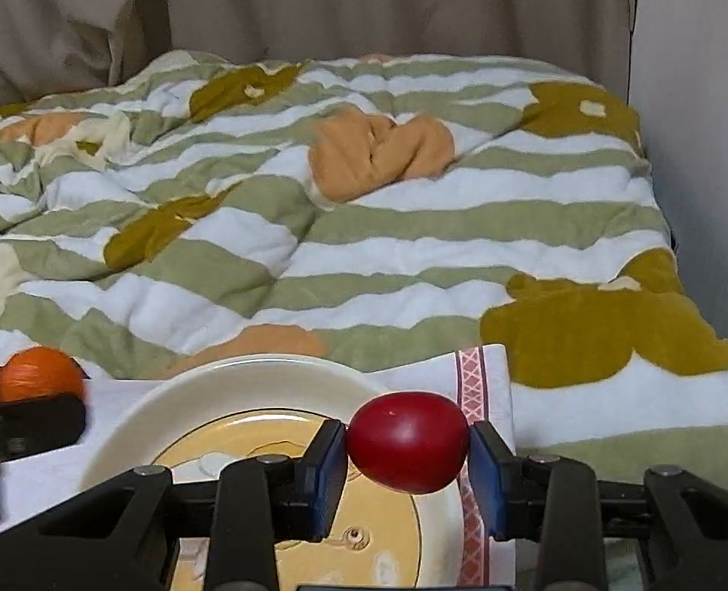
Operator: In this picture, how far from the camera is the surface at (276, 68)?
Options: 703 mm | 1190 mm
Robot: 1190 mm
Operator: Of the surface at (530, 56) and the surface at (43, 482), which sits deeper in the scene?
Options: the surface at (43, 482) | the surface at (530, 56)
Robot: the surface at (530, 56)
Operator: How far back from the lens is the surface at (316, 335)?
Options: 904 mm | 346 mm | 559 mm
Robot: 559 mm
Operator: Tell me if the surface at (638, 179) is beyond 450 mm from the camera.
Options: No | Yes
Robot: Yes
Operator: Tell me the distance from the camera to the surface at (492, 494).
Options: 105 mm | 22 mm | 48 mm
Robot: 105 mm
